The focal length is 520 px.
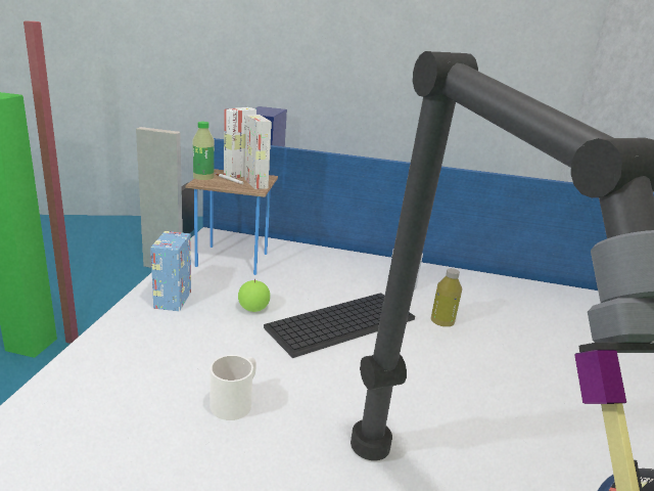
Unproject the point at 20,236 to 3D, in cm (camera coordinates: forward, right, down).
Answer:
(214.7, -132.4, -3.7)

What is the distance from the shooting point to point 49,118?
2075mm

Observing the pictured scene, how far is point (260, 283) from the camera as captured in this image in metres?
1.25

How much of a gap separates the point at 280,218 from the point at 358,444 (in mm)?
940

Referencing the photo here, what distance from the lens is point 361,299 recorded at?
1344mm

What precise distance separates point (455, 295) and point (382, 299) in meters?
0.19

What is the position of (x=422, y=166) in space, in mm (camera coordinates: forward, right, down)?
(668, 121, -101)

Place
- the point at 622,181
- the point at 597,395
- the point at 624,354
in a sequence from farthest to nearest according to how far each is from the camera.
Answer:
the point at 624,354 → the point at 622,181 → the point at 597,395

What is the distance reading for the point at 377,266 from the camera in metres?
1.57

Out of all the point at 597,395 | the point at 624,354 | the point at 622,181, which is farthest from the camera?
the point at 624,354

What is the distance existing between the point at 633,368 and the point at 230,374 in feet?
2.95

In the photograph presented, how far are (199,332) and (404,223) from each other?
64.0 centimetres

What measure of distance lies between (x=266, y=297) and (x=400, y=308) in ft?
1.78

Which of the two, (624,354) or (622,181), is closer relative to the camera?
(622,181)

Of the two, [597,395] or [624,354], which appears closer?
[597,395]

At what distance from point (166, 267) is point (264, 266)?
369 millimetres

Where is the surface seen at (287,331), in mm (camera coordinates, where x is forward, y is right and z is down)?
(1171, -90, 196)

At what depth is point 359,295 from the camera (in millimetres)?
1398

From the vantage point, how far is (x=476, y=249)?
5.272ft

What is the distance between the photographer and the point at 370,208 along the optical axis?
1618mm

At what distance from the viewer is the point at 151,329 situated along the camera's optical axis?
1150 mm

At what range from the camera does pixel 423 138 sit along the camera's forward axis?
655mm
